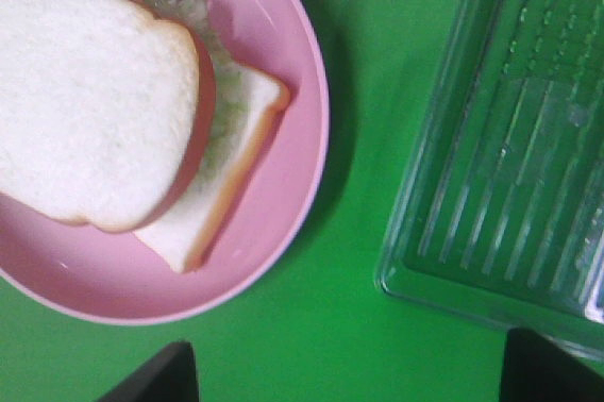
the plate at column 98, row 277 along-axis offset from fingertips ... 16 cm
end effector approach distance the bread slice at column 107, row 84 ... 13 cm
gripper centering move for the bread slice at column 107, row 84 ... left by 10 cm, up by 5 cm
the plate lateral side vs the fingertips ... left
